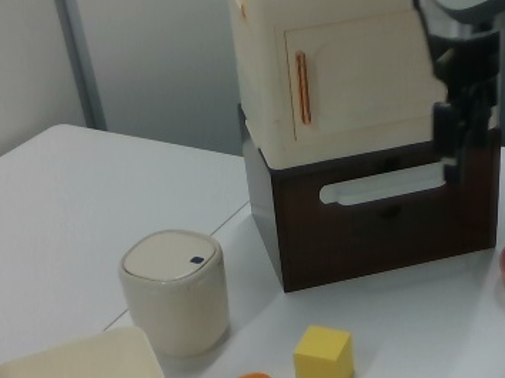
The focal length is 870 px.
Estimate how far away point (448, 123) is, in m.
0.944
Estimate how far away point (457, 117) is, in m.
0.939
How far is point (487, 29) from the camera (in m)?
0.908
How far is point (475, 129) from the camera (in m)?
1.060
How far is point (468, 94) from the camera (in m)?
0.963
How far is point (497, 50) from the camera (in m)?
0.942
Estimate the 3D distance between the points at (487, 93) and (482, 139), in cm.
8.2
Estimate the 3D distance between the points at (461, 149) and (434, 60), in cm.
10.2
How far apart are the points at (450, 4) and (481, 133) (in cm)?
30.0
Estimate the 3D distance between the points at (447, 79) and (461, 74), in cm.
1.8
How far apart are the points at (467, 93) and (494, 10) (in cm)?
19.7
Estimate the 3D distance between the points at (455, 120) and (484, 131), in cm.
13.1
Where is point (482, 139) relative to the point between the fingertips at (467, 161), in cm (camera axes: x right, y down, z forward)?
2.4, -3.0, 2.4
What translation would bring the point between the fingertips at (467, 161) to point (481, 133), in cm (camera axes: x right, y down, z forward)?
2.1, -3.6, 2.1
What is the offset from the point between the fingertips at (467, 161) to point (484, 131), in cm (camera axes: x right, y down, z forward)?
2.4, -3.8, 1.8
